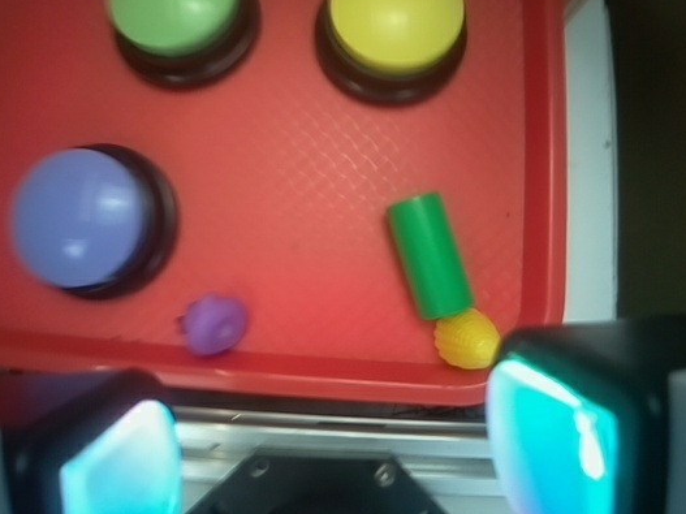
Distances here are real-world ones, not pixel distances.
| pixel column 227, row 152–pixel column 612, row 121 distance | 24.9 centimetres |
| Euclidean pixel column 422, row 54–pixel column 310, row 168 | 9.1 centimetres |
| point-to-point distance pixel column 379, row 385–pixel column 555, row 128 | 17.7 centimetres |
